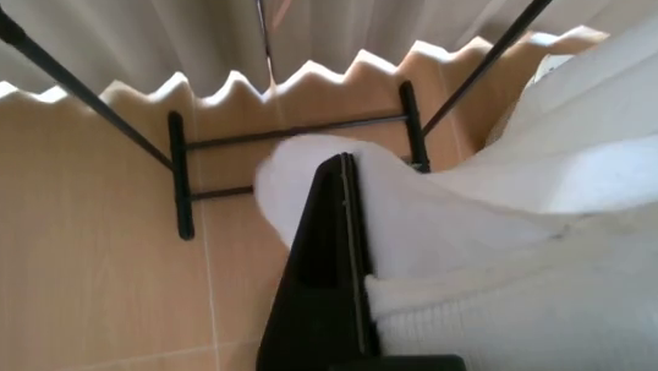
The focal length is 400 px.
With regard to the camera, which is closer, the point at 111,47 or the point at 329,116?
the point at 111,47

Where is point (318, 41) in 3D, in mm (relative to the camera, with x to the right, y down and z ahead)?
(-33, -426, 1182)

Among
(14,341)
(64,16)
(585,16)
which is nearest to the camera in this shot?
(64,16)

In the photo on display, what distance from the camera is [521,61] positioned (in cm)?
142.3

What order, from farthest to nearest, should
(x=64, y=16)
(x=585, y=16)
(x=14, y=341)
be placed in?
(x=585, y=16) → (x=14, y=341) → (x=64, y=16)

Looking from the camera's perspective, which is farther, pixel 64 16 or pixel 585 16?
pixel 585 16

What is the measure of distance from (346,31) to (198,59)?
41.4cm

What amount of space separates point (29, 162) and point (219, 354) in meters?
0.836

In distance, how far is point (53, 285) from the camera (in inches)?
45.58

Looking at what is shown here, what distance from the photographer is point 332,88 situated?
1343 millimetres

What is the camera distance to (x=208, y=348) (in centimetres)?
116.0

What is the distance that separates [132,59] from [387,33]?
2.387 feet

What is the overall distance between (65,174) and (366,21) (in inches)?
40.47

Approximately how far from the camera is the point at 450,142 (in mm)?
1333

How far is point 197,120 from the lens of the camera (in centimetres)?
128.6

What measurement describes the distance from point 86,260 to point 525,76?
1550 millimetres

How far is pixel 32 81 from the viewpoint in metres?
1.163

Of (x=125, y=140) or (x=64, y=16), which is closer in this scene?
(x=64, y=16)

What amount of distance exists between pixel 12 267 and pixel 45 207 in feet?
0.631

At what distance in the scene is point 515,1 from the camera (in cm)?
118.2

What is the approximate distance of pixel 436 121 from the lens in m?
1.125

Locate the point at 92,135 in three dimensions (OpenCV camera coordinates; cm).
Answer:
(-75.3, -16.0, 125.9)

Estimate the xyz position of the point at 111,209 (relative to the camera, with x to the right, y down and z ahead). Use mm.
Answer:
(-665, 75, 1215)
